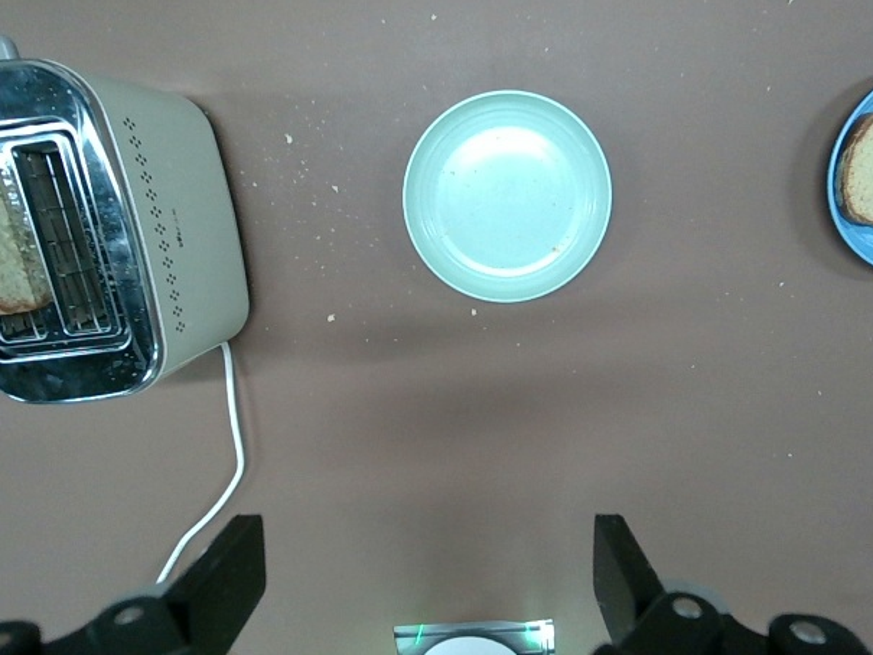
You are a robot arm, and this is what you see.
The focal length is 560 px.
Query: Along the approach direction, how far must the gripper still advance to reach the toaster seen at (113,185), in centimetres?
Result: 23.9
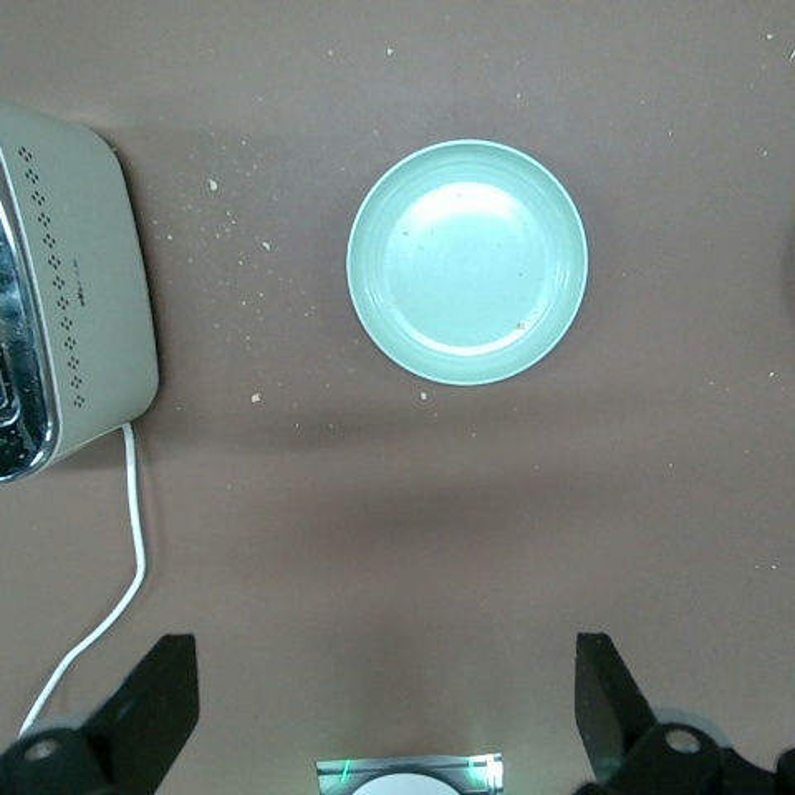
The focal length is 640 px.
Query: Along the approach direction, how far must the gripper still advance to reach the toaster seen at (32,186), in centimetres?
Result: 24.6
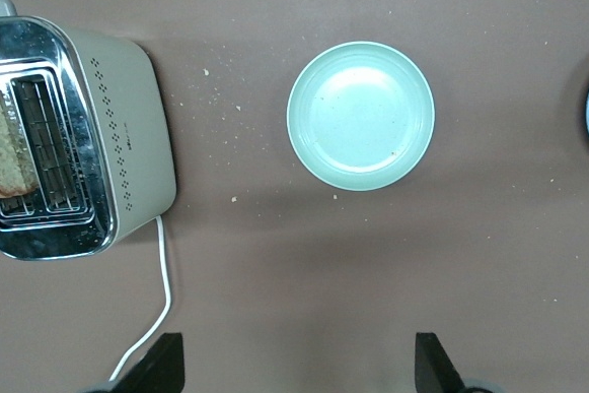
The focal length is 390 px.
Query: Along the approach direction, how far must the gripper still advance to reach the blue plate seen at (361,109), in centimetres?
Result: 39.3
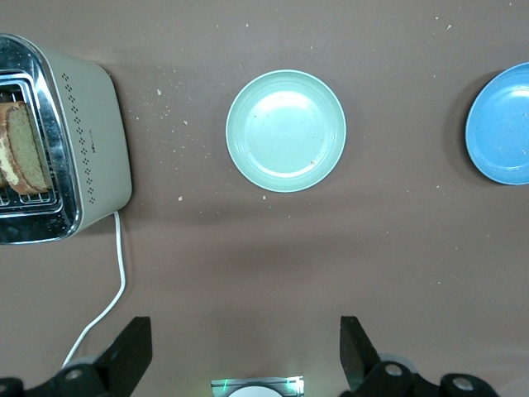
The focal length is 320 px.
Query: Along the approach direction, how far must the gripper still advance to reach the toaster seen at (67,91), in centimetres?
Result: 24.6
